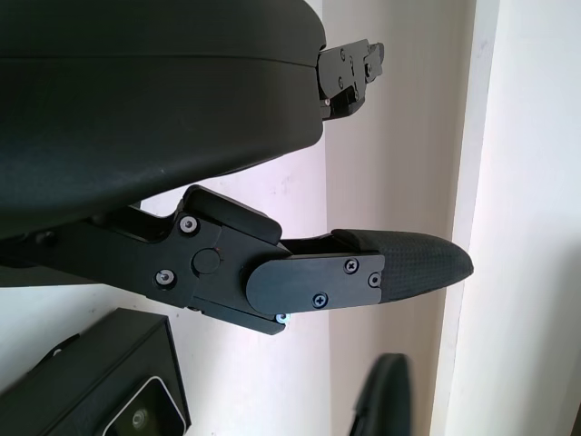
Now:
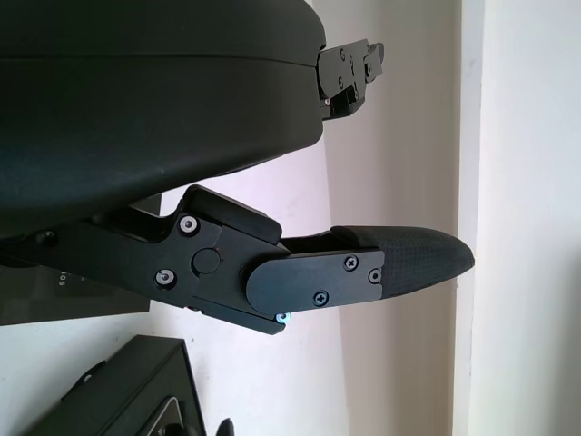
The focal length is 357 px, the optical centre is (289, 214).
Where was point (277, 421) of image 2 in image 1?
[260, 402]
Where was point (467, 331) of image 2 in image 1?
[455, 319]
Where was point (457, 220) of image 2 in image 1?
[454, 206]
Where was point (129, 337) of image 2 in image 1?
[107, 310]
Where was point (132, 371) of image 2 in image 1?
[108, 346]
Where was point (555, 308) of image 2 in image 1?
[542, 300]
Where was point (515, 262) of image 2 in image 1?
[507, 252]
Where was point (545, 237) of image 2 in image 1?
[539, 228]
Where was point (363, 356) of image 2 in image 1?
[348, 340]
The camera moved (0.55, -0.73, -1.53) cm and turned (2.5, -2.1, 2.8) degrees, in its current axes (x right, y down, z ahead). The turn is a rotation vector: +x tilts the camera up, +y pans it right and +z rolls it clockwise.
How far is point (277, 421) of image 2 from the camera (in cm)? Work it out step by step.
Match in image 1: (260, 402)
Lens distortion: small
With the camera's turn undone = (260, 402) rotated by (-2.5, 2.1, -2.8) degrees = (282, 423)
Shift in x = 282 − 277 = 5 px, too small to triangulate
Estimated depth ≈ 31.9 cm
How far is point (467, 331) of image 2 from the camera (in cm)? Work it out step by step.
Match in image 1: (455, 319)
Lens distortion: small
With the camera's turn undone = (455, 319) rotated by (-2.5, 2.1, -2.8) degrees = (479, 329)
Shift in x = 479 − 467 = 12 px
Pixels from centre = 479 − 289 = 190 px
Depth = (focal length × move right − pixels from centre × move ahead) ÷ shift = (357 × 0.55 − 190 × (-1.53)) ÷ 12 = (196.35 − (-290.7)) ÷ 12 = 487.05 ÷ 12 = 40.6 cm
